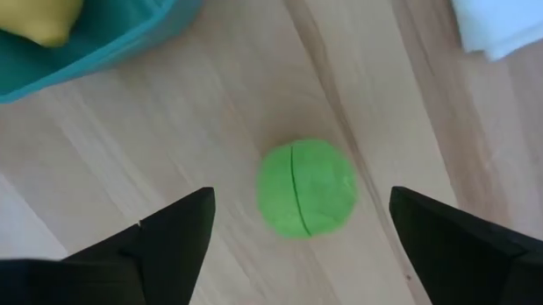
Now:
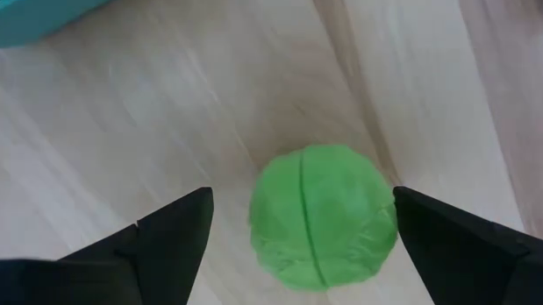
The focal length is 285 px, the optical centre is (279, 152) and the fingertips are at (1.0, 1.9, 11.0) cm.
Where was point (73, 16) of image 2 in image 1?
[134, 54]
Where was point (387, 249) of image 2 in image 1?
[347, 208]
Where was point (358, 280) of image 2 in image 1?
[331, 229]
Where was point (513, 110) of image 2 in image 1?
[445, 116]
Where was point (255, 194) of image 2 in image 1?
[259, 173]
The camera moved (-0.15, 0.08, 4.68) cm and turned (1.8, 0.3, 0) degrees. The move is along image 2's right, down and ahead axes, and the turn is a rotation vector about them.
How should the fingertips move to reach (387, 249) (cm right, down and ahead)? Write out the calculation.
Same point in image 1: (347, 208)
Lens distortion: small
With the camera's turn undone = (347, 208) rotated by (-1.8, -0.3, 0) degrees = (346, 217)
Parallax in x = 346 - 387 = -41 px
Pixels from centre = 346 - 279 = 67 px
Depth = (focal length * move right - pixels from centre * move ahead) / parallax = (285 * (-0.15) - 67 * 4.68) / (-41) = (-42.75 - 313.56) / (-41) = -356.31 / (-41) = 8.7 cm
Right of the camera = (x - centre x) * depth / focal length = (387 - 279) * 8.7 / 285 = 3.3 cm
Down from the camera = (y - centre y) * depth / focal length = (249 - 152) * 8.7 / 285 = 3.0 cm
Offset = (right, down, depth) - fingertips = (3.3, 3.0, 8.7) - (1.0, 1.9, 11.0) = (2.3, 1.1, -2.3) cm
Between the fingers? maybe
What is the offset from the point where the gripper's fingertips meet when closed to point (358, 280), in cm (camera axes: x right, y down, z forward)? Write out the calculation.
Same point in image 1: (331, 229)
Lens distortion: small
With the camera's turn undone = (331, 229) rotated by (-1.8, -0.3, 0) degrees = (330, 239)
Parallax in y = 239 - 280 = -41 px
Pixels from centre = 239 - 152 = 87 px
Depth = (focal length * move down - pixels from centre * move ahead) / parallax = (285 * 0.08 - 87 * 4.68) / (-41) = (22.8 - 407.16) / (-41) = -384.36 / (-41) = 9.4 cm
Right of the camera = (x - centre x) * depth / focal length = (358 - 279) * 9.4 / 285 = 2.6 cm
Down from the camera = (y - centre y) * depth / focal length = (280 - 152) * 9.4 / 285 = 4.2 cm
Offset = (right, down, depth) - fingertips = (2.6, 4.2, 9.4) - (1.0, 1.9, 11.0) = (1.6, 2.3, -1.6) cm
Between the fingers? maybe
